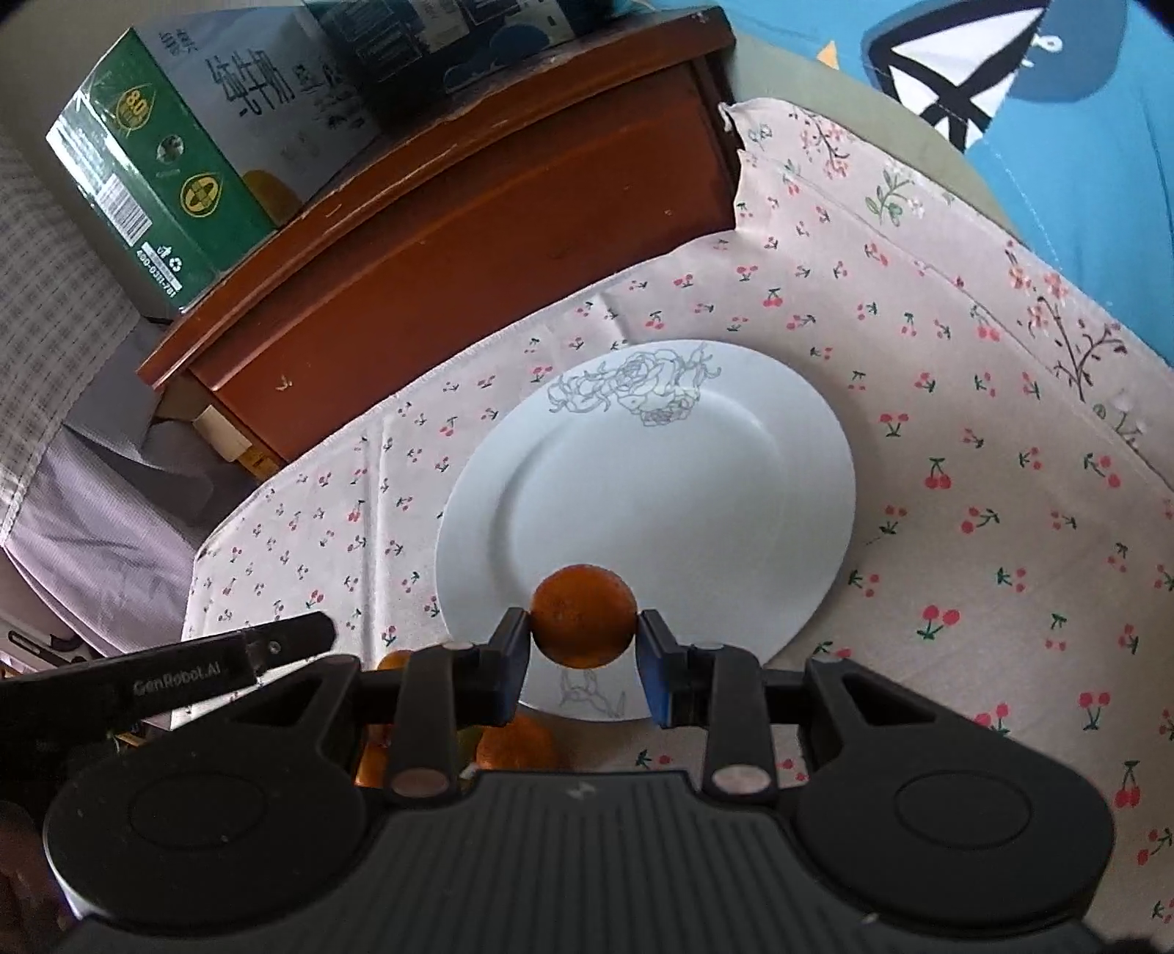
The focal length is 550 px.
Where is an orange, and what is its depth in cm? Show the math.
Pixel: (585, 610)
Edges: (584, 564), (584, 668)
Span in the image = 668 - 564 = 104 px
True span ~ 2.8 cm
Distance from the camera = focal length * true span / span in the image = 550 * 2.8 / 104 = 14.8 cm
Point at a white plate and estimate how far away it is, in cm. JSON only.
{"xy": [690, 468], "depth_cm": 25.6}
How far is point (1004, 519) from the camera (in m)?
0.17
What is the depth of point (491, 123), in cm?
26.8
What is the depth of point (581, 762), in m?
0.20
